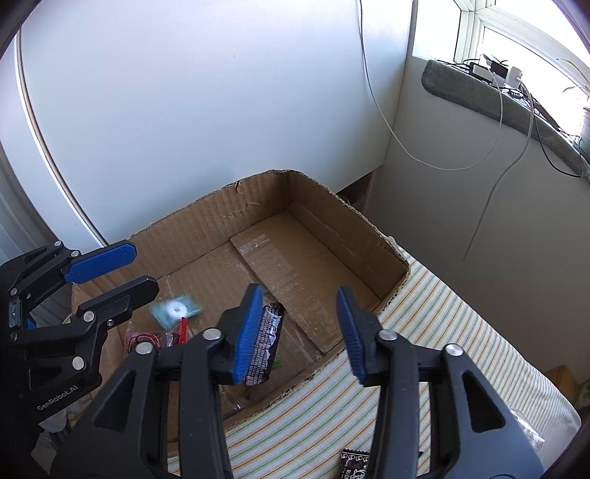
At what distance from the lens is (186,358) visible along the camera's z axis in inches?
2.45

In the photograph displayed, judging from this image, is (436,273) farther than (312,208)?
Yes

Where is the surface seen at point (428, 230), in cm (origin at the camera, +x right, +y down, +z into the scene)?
(36.3, -2.1, 54.8)

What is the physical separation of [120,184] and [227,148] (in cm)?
13.4

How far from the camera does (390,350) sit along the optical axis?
68 mm

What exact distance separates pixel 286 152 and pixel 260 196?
0.398ft

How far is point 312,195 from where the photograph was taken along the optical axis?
0.227 metres

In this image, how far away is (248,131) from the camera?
0.258m

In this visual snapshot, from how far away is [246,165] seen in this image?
11.48 inches

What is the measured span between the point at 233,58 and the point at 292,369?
0.987 ft

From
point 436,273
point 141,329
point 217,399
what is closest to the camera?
point 217,399

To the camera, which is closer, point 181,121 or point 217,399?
point 217,399

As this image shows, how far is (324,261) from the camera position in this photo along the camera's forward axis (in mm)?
230

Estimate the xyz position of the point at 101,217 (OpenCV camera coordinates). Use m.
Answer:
(-0.209, -0.022, 0.181)

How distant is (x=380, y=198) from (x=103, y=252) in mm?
667

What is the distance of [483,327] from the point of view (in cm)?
17.4

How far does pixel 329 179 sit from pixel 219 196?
0.287 m

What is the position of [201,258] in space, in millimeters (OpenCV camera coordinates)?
(-100, 21, 231)

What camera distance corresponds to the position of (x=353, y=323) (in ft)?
0.288

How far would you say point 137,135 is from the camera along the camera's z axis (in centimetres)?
16.6

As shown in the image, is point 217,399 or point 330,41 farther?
point 330,41

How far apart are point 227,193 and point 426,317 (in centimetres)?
23.2

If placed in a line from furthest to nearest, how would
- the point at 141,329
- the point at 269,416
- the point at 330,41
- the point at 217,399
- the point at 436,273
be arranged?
the point at 436,273
the point at 330,41
the point at 141,329
the point at 269,416
the point at 217,399
